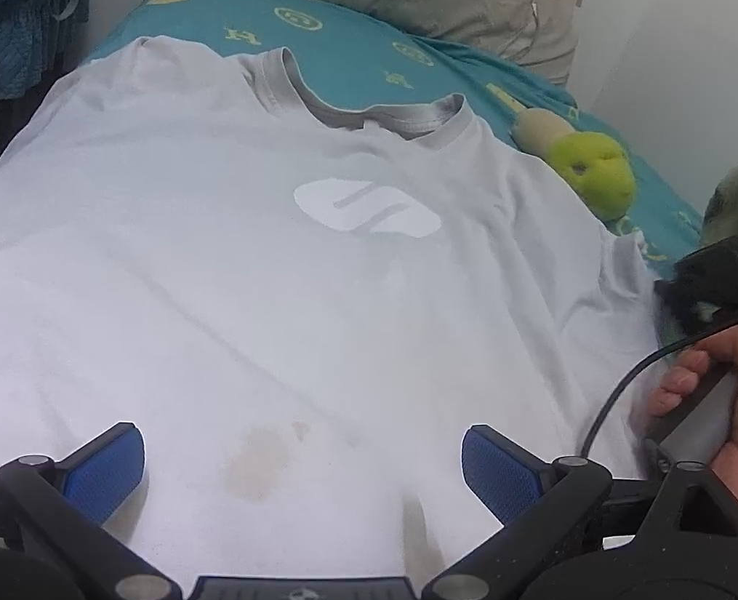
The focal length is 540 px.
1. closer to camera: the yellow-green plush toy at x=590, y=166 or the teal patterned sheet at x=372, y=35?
The yellow-green plush toy
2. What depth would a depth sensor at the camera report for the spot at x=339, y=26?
78.9 cm
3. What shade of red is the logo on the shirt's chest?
It isn't red; it's white.
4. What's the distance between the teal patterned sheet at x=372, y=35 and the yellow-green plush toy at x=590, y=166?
43.9 cm
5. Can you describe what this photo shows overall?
A pale short-sleeved shirt is spread out flat, with a stain on its lower front and a white logo on the chest. A soft toy lies beside it, and a pillow is behind it. Two black gripper fingers with blue pads reach in from the bottom, and part of a person's hand is visible at the right.
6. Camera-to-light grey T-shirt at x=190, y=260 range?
26.0 cm
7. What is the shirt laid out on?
A bed with a teal patterned sheet.
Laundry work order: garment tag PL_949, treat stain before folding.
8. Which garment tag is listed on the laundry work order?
The garment tag listed is PL_949.
